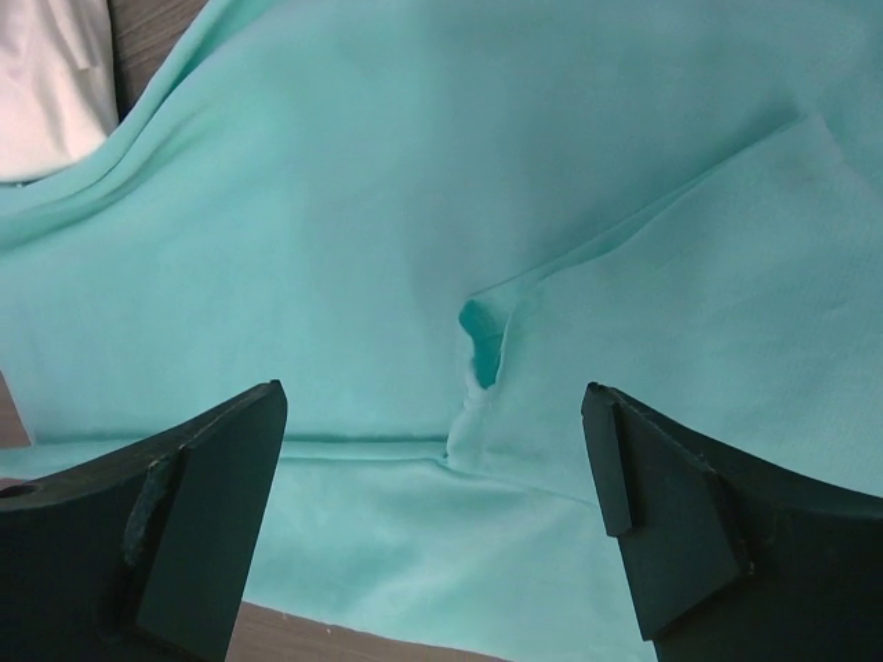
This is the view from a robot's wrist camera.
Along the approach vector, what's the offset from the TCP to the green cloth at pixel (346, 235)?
0.092 m from the fingertips.
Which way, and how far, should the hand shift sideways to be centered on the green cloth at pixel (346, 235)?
Maybe 0.038 m left.
